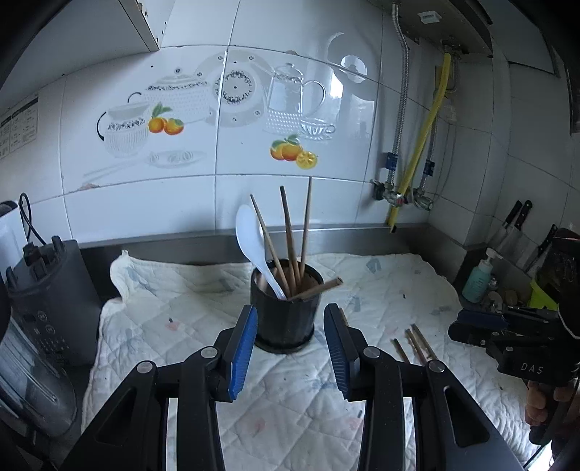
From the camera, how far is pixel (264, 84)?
Pixel (264, 84) sits about 0.313m away.
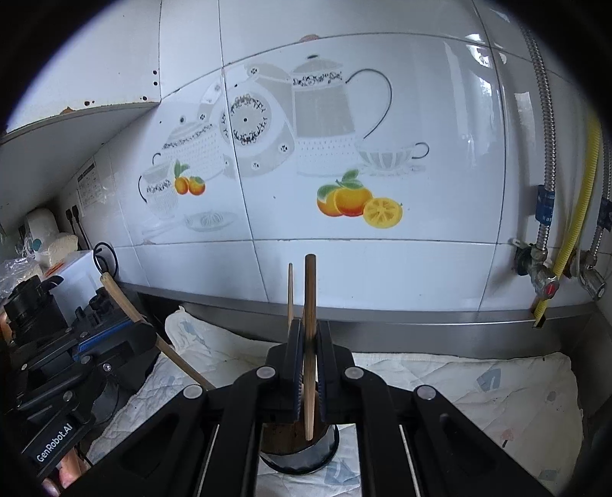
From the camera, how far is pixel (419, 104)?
Pixel (419, 104) sits about 0.185m away.
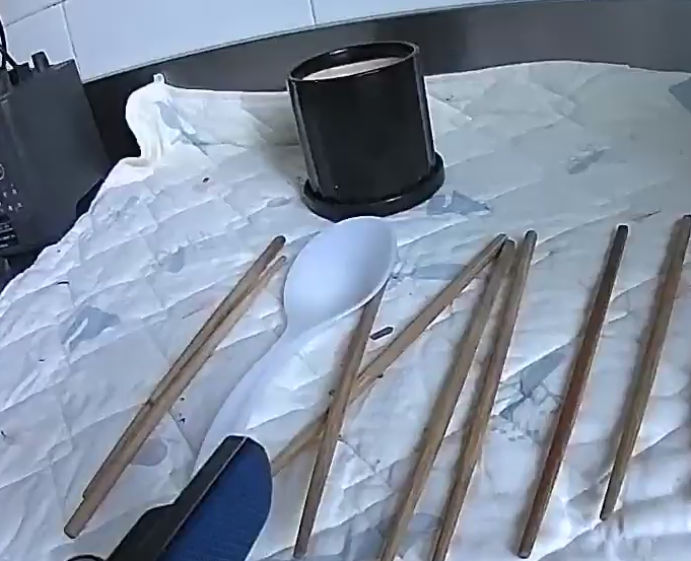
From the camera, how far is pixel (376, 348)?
Pixel (376, 348) sits about 0.337m away.
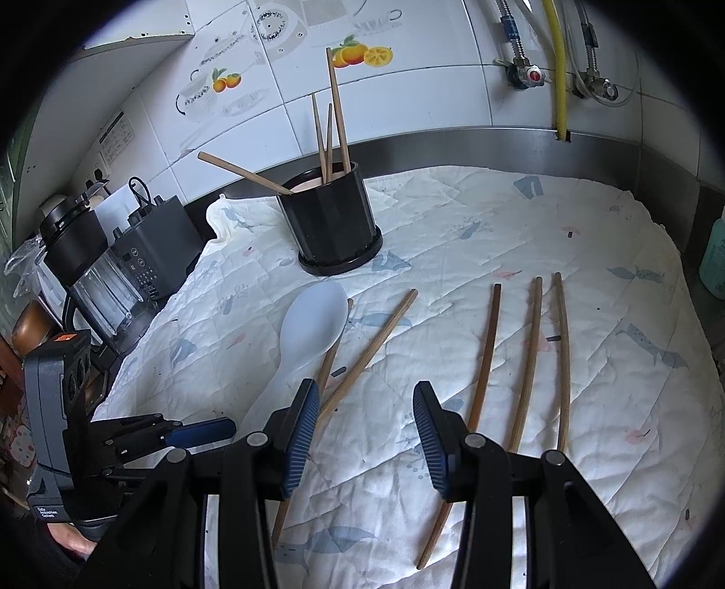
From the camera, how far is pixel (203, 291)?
Pixel (203, 291) sits about 0.403m away.
